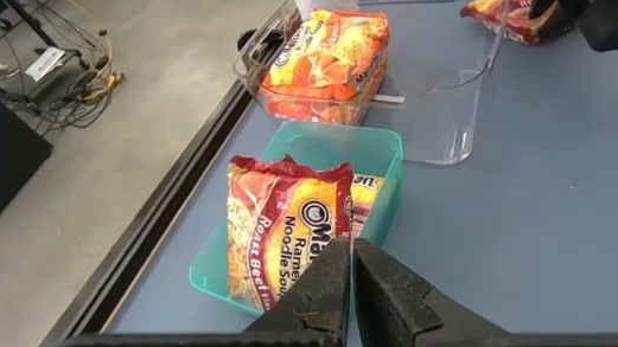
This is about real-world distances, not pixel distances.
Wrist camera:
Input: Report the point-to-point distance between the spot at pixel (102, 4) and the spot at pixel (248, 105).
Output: The distance is about 402.9 centimeters.
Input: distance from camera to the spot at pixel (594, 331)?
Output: That's 25.0 centimeters.
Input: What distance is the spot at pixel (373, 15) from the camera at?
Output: Approximately 45.0 centimeters.
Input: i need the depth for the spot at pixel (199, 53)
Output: Roughly 252.7 centimeters from the viewpoint.
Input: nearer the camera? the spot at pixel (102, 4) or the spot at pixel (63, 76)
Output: The spot at pixel (63, 76) is nearer.
